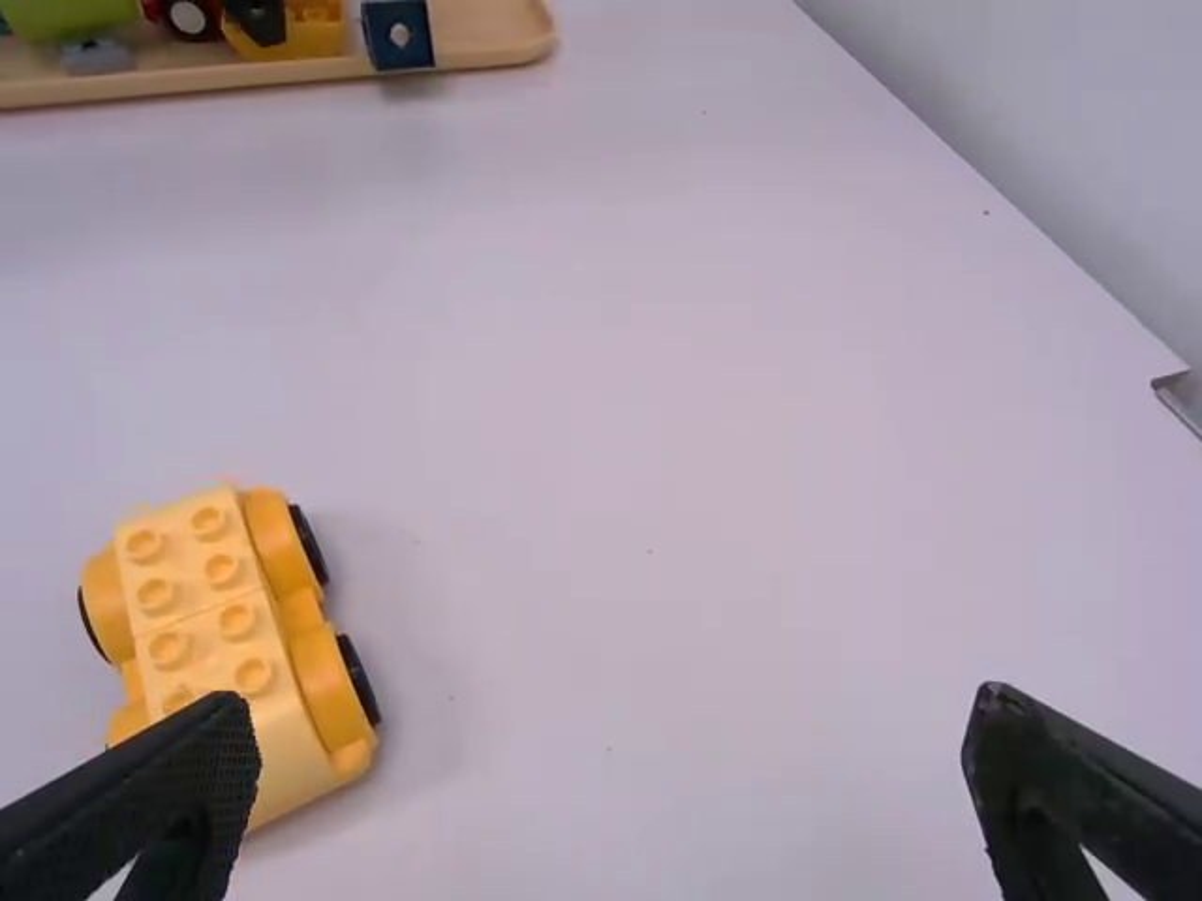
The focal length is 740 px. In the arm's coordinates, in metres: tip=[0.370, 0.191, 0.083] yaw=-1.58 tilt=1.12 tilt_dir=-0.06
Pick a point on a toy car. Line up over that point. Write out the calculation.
Toy car: at (201, 599)
Spot straight below the gripper: (566, 882)
Offset right in the picture ~ -0.097 m
Offset up in the picture ~ 0.055 m
Picture right, in the arm's axes = (cos(yaw), sin(yaw)) = (cos(-1.58), sin(-1.58)) = (-0.009, -1.000)
Picture up, in the arm's axes = (-sin(yaw), cos(yaw)) = (1.000, -0.009)
Move = offset right * picture right + offset up * picture up = -0.097 * (-0.009, -1.000) + 0.055 * (1.000, -0.009) = (0.056, 0.097) m
Goal = tip + move = (0.370, 0.191) + (0.056, 0.097) = (0.426, 0.288) m
Length of the move = sqrt(0.056**2 + 0.097**2) = 0.112 m
Lined up before the move (within 0.02 m)? 0.112 >= 0.02, so no
